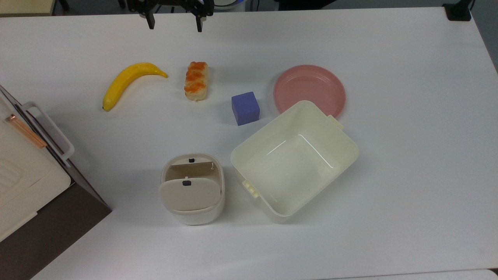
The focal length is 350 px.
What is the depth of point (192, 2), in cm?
61.1
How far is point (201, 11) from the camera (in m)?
0.626
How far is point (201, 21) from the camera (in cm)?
64.9
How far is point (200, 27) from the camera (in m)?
0.661
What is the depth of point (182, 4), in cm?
59.9
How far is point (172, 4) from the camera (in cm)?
60.9
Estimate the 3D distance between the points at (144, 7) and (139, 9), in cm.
1.7
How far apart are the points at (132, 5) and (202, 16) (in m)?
0.124
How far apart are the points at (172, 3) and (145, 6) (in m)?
0.049
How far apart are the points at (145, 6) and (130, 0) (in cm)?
2.7
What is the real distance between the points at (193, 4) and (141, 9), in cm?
9.4
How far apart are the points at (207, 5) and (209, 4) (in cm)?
0.3
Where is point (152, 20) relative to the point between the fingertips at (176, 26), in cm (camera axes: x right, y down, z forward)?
-4.3, -0.7, -1.2
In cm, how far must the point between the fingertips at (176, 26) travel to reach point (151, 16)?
4.9
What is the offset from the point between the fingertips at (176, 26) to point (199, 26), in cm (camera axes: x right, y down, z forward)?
4.6, 0.7, -1.8
